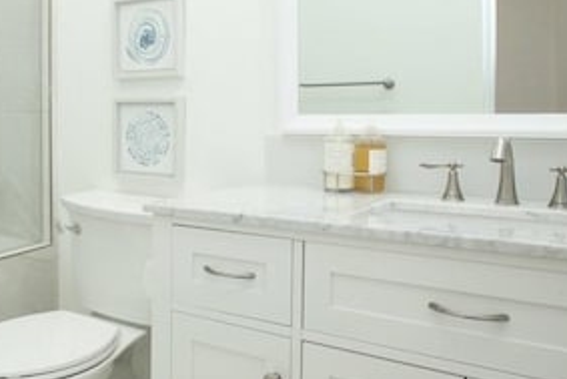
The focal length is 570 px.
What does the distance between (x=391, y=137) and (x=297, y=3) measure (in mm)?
447

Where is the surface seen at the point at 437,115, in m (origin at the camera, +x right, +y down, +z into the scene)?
(0.35, -0.18, 1.48)

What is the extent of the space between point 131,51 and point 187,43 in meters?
0.22

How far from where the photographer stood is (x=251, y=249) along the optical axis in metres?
1.15

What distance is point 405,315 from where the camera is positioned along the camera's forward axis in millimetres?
1062

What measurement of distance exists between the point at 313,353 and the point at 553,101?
0.76 metres

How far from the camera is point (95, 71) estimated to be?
191 cm

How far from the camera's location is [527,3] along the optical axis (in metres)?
1.41

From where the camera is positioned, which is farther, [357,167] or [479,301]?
[357,167]

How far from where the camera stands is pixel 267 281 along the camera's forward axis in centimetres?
114

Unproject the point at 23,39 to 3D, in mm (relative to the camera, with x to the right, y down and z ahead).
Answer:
(-991, -573, 1995)

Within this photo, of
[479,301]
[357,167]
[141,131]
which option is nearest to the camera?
[479,301]

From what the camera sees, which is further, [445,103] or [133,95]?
[133,95]

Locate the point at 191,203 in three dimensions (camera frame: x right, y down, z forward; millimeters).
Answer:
(-201, 29, 1223)

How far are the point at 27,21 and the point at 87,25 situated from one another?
30 cm

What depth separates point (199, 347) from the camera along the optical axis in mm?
1217

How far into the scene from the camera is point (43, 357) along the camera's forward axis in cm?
132

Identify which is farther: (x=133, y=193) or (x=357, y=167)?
(x=133, y=193)

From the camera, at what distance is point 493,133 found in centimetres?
143

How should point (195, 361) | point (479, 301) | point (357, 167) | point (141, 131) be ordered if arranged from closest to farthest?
point (479, 301), point (195, 361), point (357, 167), point (141, 131)

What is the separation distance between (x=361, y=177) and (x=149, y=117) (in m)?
0.72

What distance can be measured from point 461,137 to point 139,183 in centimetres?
96

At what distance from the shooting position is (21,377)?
4.06 feet
